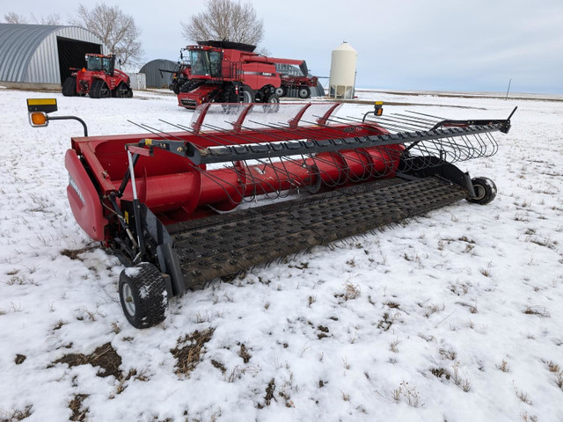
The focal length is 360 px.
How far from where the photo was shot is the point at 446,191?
442 cm

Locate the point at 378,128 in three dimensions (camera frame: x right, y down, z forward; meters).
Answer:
(1.34, -1.13, 5.02)

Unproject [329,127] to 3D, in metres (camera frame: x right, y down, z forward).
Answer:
(0.60, -1.05, 4.54)

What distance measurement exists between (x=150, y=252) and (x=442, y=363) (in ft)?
6.36

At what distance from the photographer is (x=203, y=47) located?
15344 millimetres

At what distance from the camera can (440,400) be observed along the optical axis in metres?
1.84

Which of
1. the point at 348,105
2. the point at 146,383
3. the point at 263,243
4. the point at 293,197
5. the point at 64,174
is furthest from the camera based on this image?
the point at 348,105

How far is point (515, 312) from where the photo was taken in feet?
8.35

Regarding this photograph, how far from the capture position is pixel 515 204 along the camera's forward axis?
15.8 ft

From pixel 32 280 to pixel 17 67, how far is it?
94.2 ft

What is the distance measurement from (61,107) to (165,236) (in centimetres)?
1392

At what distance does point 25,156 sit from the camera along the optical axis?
6422 millimetres

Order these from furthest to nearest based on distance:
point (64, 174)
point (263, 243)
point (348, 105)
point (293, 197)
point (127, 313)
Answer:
point (348, 105), point (64, 174), point (293, 197), point (263, 243), point (127, 313)

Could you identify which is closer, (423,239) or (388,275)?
(388,275)

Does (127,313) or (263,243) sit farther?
(263,243)

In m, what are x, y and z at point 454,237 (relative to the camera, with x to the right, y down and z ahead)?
(1.77, 0.27, 3.73)

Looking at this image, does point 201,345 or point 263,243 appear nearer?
point 201,345

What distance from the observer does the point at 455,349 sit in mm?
2182

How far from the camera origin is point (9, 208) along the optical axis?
4.07m

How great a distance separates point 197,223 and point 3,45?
31.4 meters

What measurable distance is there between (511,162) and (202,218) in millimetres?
6924

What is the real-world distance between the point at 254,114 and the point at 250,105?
177 mm

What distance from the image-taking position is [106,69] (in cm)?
2023
